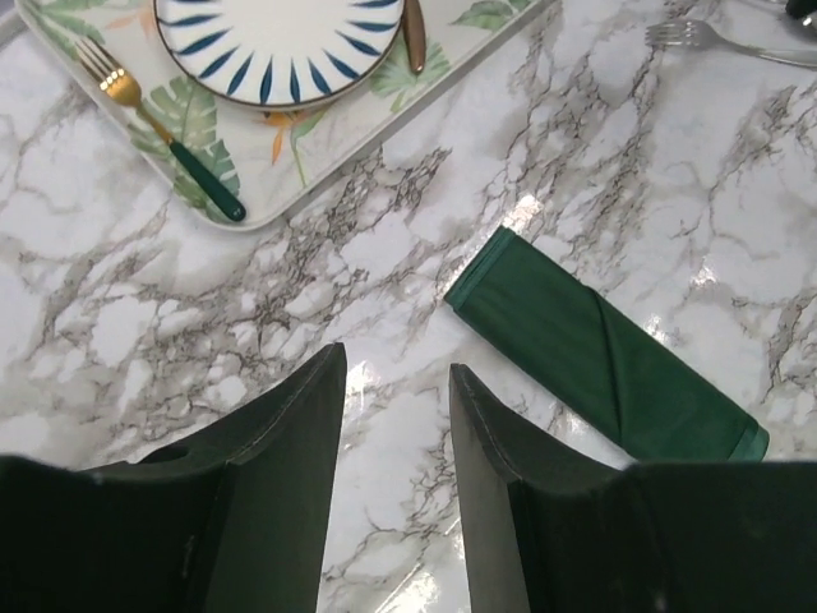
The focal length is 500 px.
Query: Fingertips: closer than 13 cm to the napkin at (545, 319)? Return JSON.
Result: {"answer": false}
